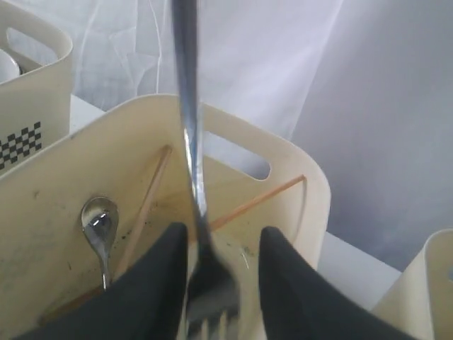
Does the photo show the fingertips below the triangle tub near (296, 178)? yes
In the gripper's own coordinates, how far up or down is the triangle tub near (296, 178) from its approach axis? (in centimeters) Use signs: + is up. -4.8
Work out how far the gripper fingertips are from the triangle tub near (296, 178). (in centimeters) 18.5
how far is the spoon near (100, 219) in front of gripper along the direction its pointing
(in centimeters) 16.8
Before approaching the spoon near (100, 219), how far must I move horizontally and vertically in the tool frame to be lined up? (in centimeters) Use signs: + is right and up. (-10.7, -8.7)
